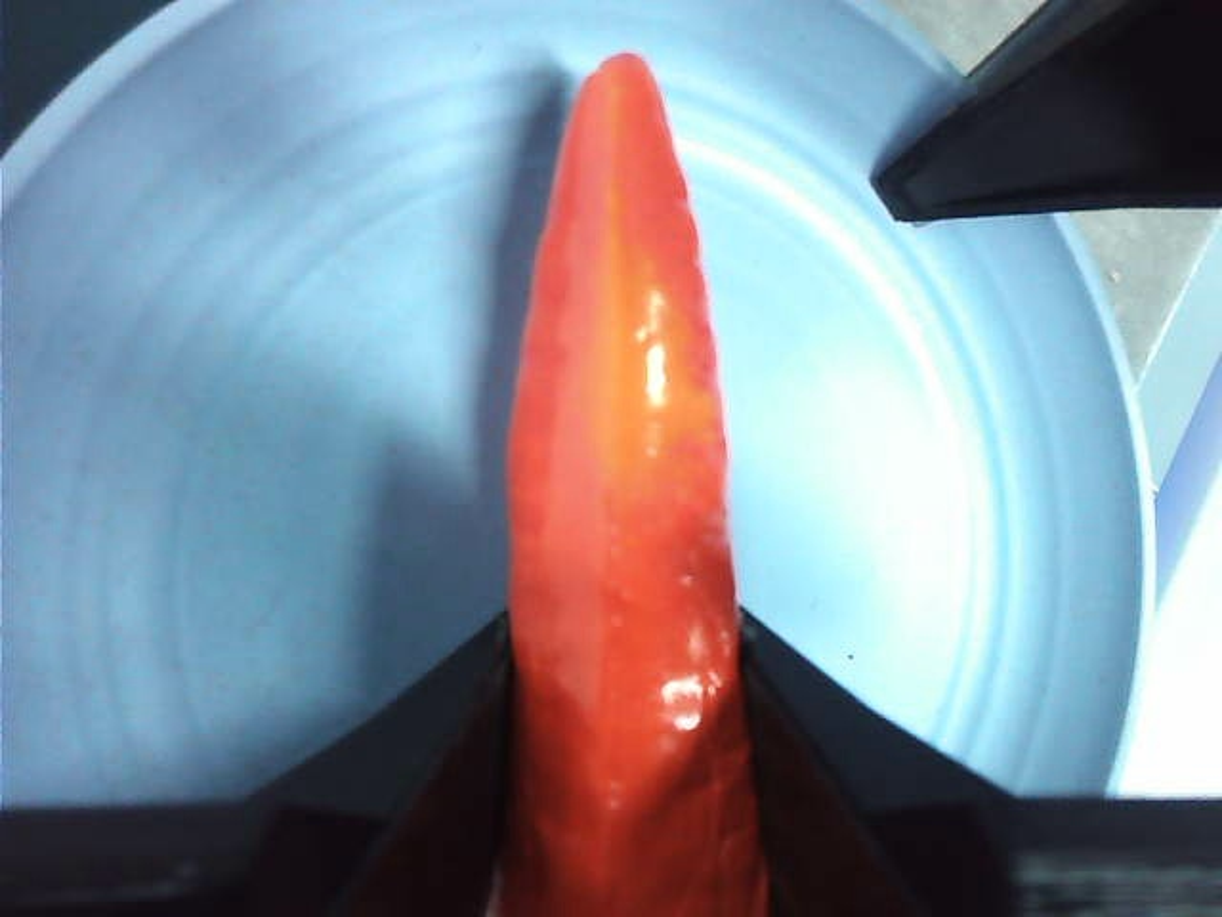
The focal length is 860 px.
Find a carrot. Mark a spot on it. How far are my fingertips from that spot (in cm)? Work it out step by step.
Where the fingertips would meet: at (624, 634), depth ≈ 13.3 cm
Carrot: at (627, 556), depth ≈ 10.5 cm
Ahead = object depth − fingertip depth = 10.5 − 13.3 = -2.8 cm
Right of the fingertips ≈ 0.0 cm
Down from the fingertips ≈ -1.5 cm
Distance = √(ahead² + right² + down²) = √((-2.8)² + 0.0² + (-1.5)²) = 3.2 cm
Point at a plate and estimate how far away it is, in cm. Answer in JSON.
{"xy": [249, 480], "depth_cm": 13.8}
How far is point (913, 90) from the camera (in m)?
0.15
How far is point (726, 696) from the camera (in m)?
0.11
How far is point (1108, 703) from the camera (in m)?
0.18
